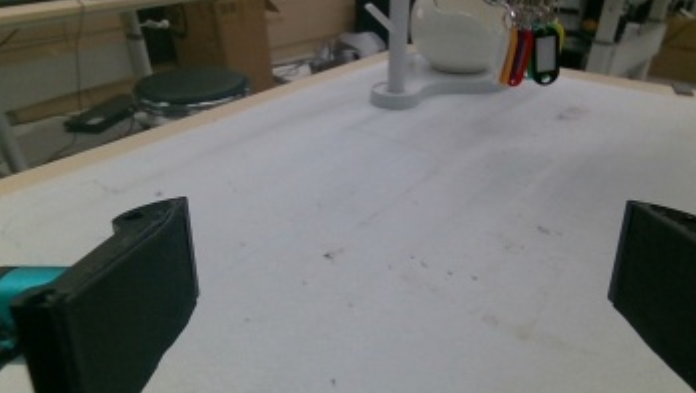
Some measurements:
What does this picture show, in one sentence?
An open black gripper over a mostly bare, marked white table, with a grey stand and hanging key tags at the far edge and a cluttered room behind.

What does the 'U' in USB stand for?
Universal

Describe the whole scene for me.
A pale, smudged tabletop with a light wood-coloured edge fills most of the view, with two black gripper jaws at the left and right. At the far side of the table there's a light grey stand with a post, a rounded off-white object and a bunch of colourful key tags. Behind the table are a round dark stool, a cardboard box and some clutter on the floor.

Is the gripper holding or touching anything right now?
No, the jaws are open and empty

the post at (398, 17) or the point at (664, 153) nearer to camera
That would be the point at (664, 153).

